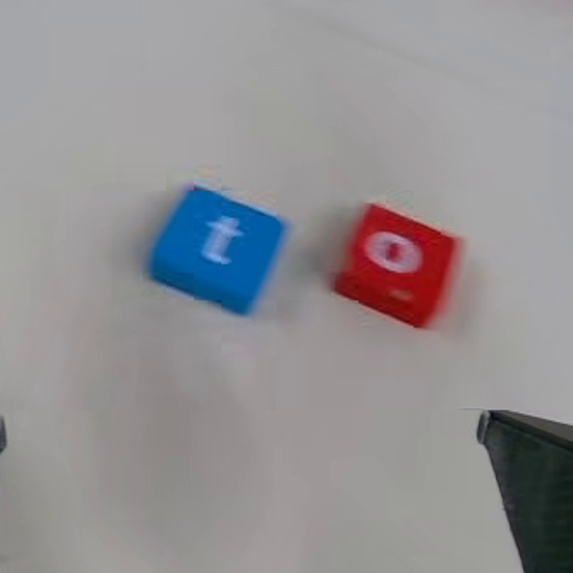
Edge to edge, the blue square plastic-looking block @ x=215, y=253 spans 1.2 in.
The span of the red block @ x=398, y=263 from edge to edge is 1.1 in.
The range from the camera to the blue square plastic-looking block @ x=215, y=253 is 7.1 in.
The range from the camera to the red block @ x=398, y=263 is 7.4 in.
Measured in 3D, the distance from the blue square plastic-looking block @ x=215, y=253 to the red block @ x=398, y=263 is 2.0 in.
